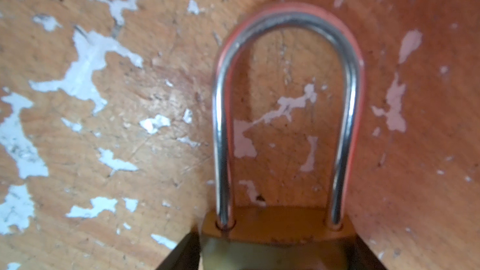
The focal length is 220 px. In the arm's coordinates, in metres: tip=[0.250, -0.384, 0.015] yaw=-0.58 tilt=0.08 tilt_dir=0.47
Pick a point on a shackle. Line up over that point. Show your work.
Shackle: pixel (279, 15)
Where the gripper would land: (266, 244)
Offset right in the picture ~ 0.005 m
Offset up in the picture ~ 0.084 m
Picture right, in the arm's axes = (cos(yaw), sin(yaw)) = (cos(-0.58), sin(-0.58)) = (0.836, -0.548)
Picture up, in the arm's axes = (-sin(yaw), cos(yaw)) = (0.548, 0.836)
Move = offset right * picture right + offset up * picture up = 0.005 * (0.836, -0.548) + 0.084 * (0.548, 0.836) = (0.050, 0.067) m
Target = tip + move = (0.250, -0.384) + (0.050, 0.067) = (0.300, -0.317) m
Length of the move = sqrt(0.050**2 + 0.067**2) = 0.084 m
Lined up already (within 0.02 m)? 0.084 >= 0.02, so no
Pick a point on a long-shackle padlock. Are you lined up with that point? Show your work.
Long-shackle padlock: pixel (275, 251)
Where the gripper would land: (266, 244)
Offset right in the picture ~ 0.003 m
Offset up in the picture ~ 0.012 m, after correcting for the viewing angle (in raw pixels, the point is below the landing spot)
Picture right, in the arm's axes = (cos(yaw), sin(yaw)) = (cos(-0.58), sin(-0.58)) = (0.836, -0.548)
Picture up, in the arm's axes = (-sin(yaw), cos(yaw)) = (0.548, 0.836)
Move = offset right * picture right + offset up * picture up = 0.003 * (0.836, -0.548) + 0.012 * (0.548, 0.836) = (0.009, 0.008) m
Target = tip + move = (0.250, -0.384) + (0.009, 0.008) = (0.259, -0.376) m
Length of the move = sqrt(0.009**2 + 0.008**2) = 0.012 m
Lined up (within 0.02 m)? 0.012 < 0.02, so yes
